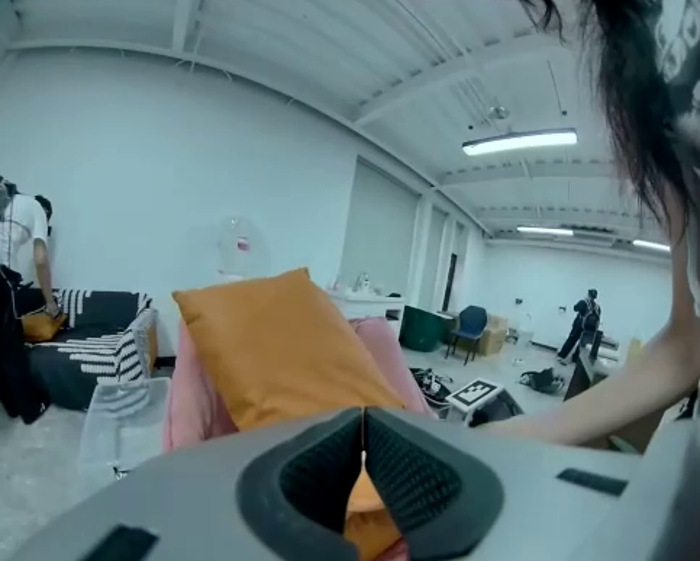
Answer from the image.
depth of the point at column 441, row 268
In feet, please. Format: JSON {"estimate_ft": 14}
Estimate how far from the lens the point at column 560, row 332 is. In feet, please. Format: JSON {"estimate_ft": 11}
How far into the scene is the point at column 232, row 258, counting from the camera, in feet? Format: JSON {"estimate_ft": 5}
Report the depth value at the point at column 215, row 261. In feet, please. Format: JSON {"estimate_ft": 6}
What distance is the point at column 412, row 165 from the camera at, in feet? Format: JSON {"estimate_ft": 10}
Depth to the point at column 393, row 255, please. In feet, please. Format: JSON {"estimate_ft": 11}
